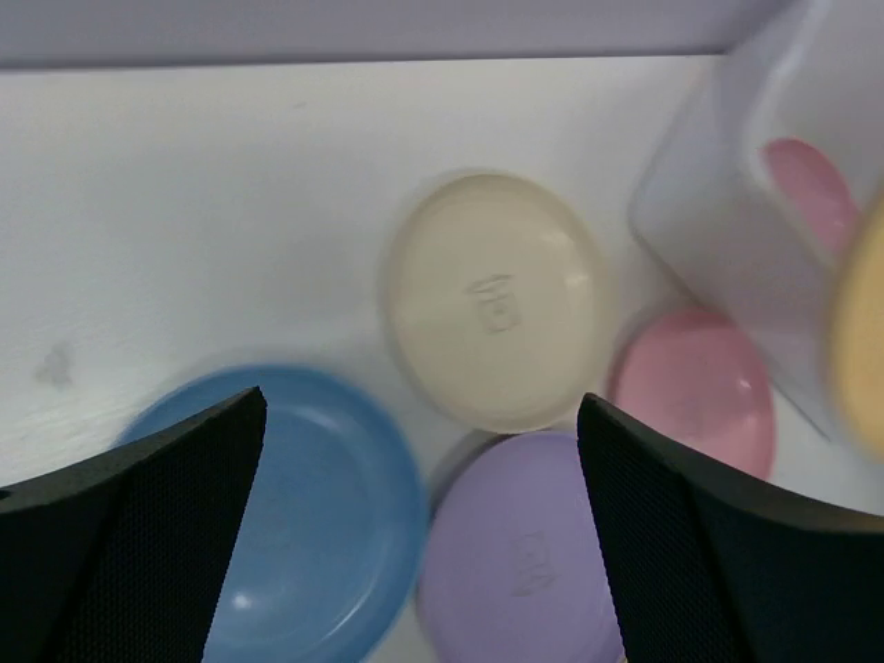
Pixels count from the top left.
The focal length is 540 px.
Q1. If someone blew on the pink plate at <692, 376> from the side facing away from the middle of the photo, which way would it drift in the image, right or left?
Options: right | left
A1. left

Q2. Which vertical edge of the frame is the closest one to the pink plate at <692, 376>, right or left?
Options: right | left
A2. right

